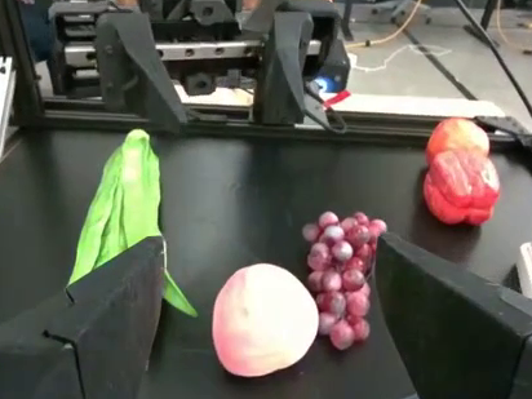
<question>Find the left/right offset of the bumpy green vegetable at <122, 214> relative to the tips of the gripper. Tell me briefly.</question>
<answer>My estimate is 121 mm to the left.</answer>
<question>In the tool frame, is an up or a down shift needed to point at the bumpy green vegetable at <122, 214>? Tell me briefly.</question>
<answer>It's down in the gripper's frame.</answer>
